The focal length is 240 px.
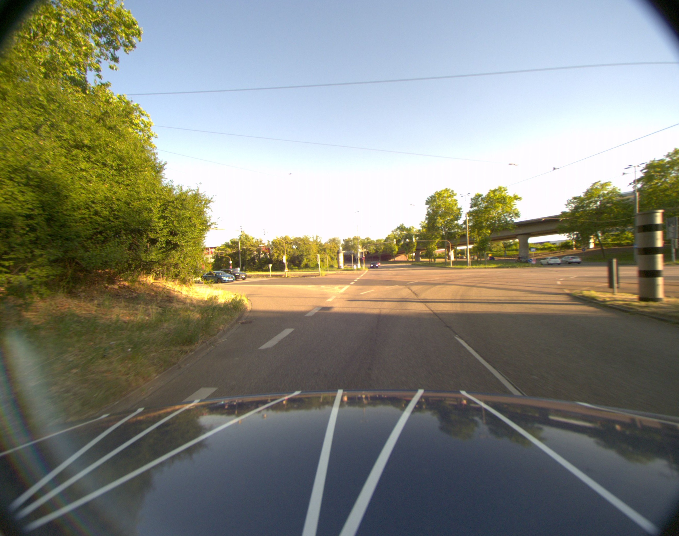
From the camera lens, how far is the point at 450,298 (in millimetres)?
9709

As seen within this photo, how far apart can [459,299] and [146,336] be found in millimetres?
9894

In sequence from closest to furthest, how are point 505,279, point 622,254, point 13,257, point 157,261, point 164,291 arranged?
point 13,257, point 157,261, point 164,291, point 505,279, point 622,254

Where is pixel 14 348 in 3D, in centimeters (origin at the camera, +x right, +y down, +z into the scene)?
(-511, 121, 373)

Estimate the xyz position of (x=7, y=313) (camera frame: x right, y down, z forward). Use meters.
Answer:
(-6.59, 0.84, 4.72)

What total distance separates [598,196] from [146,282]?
251 feet

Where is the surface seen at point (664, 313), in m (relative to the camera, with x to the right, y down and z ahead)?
(7.30, 0.97, 5.38)

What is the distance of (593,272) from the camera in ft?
63.3

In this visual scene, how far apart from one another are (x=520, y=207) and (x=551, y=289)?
47710mm

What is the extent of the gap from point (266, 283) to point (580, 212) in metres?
72.5

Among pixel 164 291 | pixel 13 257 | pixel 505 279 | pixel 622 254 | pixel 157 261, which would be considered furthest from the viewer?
pixel 622 254

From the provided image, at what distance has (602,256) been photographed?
53558 millimetres

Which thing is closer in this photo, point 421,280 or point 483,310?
point 483,310

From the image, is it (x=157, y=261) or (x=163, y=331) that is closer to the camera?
(x=163, y=331)

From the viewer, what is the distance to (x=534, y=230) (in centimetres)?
7657

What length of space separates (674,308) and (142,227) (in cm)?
1397

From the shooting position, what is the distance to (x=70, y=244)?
5398mm

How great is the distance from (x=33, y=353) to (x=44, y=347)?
28 centimetres

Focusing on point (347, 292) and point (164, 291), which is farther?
point (347, 292)

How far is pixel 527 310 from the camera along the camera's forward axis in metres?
7.04

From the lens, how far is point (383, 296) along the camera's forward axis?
11.4 m

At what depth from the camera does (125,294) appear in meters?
8.19

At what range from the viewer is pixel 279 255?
78.9m
